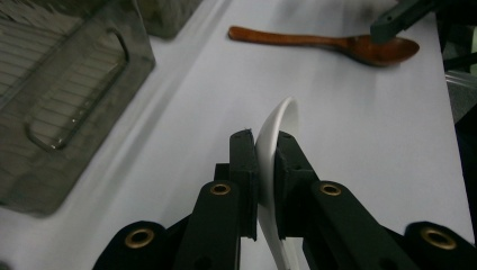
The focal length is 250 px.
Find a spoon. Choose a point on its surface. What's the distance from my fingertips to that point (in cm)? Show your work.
Where the fingertips would meet: at (259, 151), depth ≈ 11.4 cm
Spoon: at (388, 53), depth ≈ 23.0 cm
Ahead = object depth − fingertip depth = 23.0 − 11.4 = 11.6 cm
Right of the fingertips ≈ 13.3 cm
Down from the fingertips ≈ -8.5 cm
Distance = √(ahead² + right² + down²) = √(11.6² + 13.3² + (-8.5)²) = 19.6 cm
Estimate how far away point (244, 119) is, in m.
0.20
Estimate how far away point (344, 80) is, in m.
0.23
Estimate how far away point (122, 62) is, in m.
0.18
